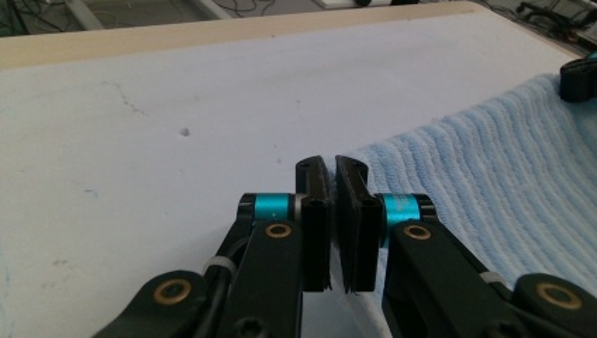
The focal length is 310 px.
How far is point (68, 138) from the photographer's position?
16.5 cm

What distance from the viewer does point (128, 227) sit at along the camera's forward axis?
139 mm

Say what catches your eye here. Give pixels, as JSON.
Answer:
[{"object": "towel", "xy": [493, 162]}]

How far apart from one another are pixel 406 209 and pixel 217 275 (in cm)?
5.1

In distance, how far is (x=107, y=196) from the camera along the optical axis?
0.483ft

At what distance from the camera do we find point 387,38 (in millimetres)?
335

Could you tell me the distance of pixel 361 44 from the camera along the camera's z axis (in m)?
0.312

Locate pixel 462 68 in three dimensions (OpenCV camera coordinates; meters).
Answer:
(0.174, -0.107, 0.323)

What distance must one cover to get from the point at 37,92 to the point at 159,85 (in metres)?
0.068

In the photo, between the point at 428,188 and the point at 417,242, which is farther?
the point at 428,188

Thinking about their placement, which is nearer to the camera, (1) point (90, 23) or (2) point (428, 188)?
(2) point (428, 188)

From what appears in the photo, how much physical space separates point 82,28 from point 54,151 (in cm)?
150.4

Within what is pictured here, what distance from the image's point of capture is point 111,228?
0.450ft

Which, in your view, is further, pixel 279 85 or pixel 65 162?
pixel 279 85

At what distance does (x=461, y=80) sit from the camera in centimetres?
30.3

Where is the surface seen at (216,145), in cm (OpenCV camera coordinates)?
(-4.9, -1.4, 18.2)

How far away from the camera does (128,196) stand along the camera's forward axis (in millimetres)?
149

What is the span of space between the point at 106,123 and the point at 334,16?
0.945ft
